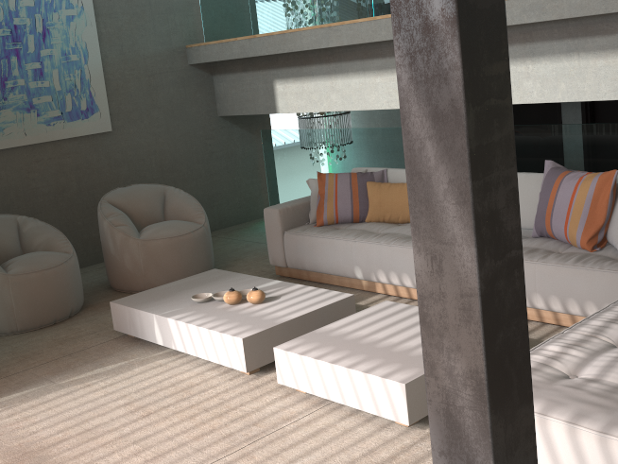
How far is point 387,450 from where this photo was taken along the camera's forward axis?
3716mm

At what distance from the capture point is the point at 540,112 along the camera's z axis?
8081mm

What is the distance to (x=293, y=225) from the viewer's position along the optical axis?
665 cm

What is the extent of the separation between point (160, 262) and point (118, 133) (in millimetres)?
1915

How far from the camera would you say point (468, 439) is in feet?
4.41

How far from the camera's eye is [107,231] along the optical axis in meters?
6.74

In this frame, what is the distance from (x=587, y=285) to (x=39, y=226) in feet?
13.6

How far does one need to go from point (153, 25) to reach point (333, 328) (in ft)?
15.4

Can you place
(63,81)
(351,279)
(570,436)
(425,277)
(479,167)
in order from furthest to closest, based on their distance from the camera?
1. (63,81)
2. (351,279)
3. (570,436)
4. (425,277)
5. (479,167)

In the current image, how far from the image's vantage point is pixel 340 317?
513cm

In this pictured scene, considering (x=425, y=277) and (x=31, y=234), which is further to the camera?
(x=31, y=234)

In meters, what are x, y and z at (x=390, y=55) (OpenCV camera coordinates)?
(0.68, -1.47, 6.93)

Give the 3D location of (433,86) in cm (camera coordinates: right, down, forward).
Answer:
(18, -22, 123)

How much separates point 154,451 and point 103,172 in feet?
14.7

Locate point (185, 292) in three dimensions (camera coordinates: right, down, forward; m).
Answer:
(-0.84, 0.41, 5.67)

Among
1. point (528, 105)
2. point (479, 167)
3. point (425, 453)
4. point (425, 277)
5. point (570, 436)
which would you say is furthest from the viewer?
point (528, 105)

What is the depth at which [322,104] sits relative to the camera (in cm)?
764

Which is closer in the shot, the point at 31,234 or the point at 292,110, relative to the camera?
the point at 31,234

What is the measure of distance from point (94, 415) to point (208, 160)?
467 centimetres

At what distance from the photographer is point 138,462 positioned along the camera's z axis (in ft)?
12.6

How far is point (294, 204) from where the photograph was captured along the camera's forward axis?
6.67 metres

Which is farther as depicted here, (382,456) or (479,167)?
(382,456)

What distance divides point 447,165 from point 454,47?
0.18 meters
